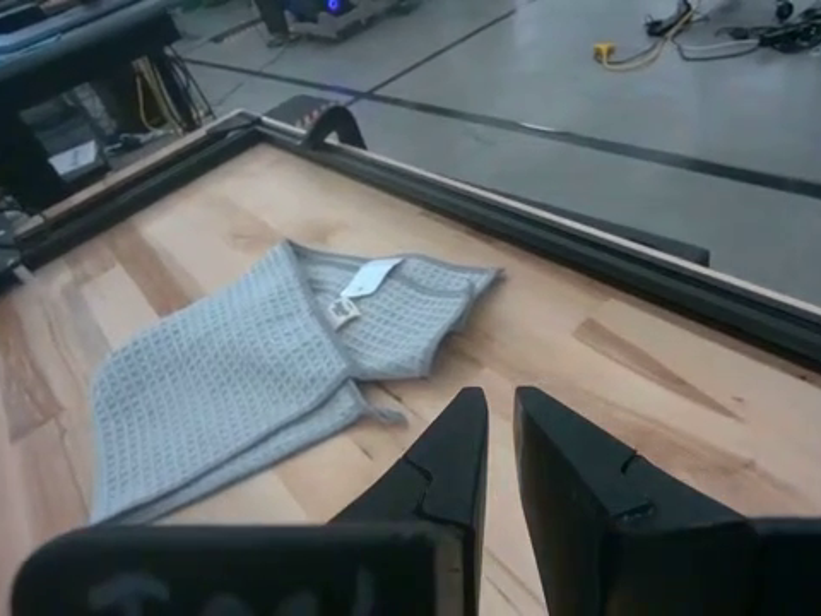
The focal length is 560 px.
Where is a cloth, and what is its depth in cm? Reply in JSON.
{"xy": [224, 390], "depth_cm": 37.1}
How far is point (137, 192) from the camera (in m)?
0.67
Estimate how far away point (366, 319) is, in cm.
37.5
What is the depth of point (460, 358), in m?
0.35
